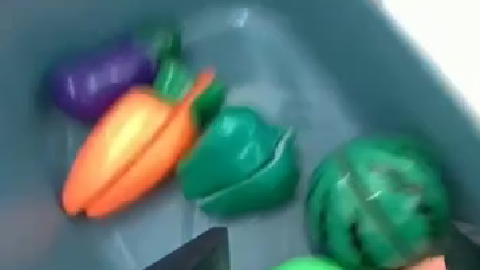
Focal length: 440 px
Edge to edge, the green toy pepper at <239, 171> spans 0.052 meters.
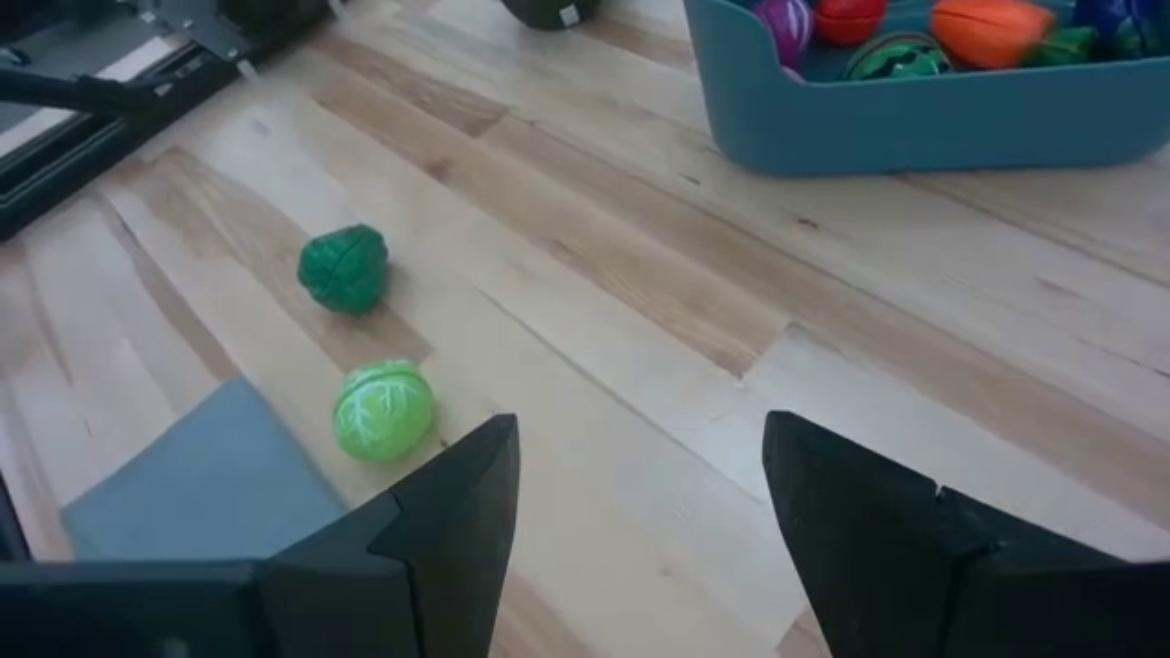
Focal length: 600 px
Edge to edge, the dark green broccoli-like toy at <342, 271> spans 0.049 meters.
